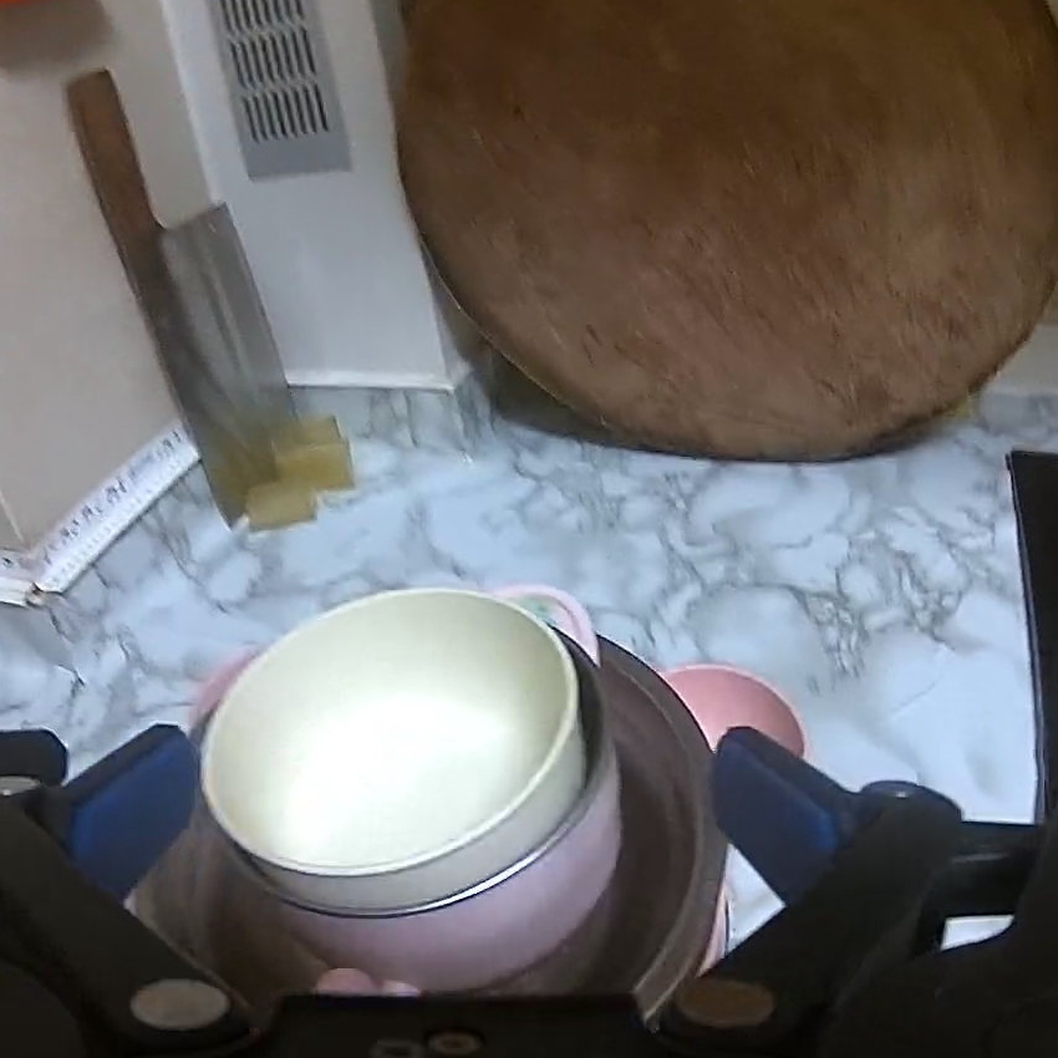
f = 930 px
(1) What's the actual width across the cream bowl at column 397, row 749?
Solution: 110mm.
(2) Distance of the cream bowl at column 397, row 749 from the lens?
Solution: 288mm.
